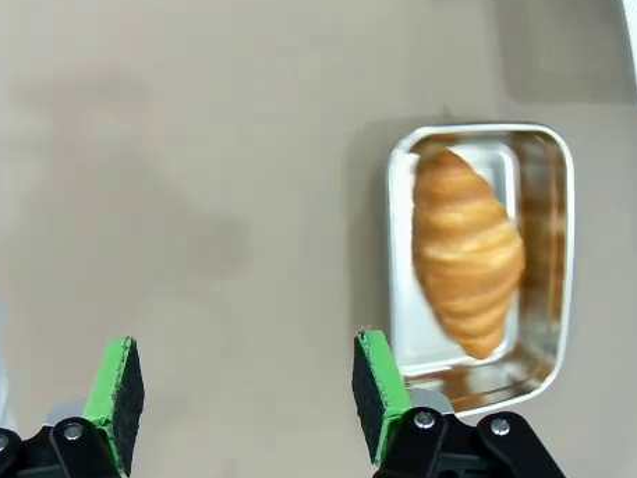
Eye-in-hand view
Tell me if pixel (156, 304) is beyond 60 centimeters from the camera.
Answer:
no
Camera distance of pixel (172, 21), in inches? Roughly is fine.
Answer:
about 12 inches
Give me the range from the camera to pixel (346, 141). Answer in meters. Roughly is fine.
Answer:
about 0.33 meters
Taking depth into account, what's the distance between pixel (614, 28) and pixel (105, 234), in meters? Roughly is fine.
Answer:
about 0.43 meters
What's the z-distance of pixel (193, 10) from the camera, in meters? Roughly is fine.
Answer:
about 0.29 meters
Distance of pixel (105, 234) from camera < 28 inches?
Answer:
yes
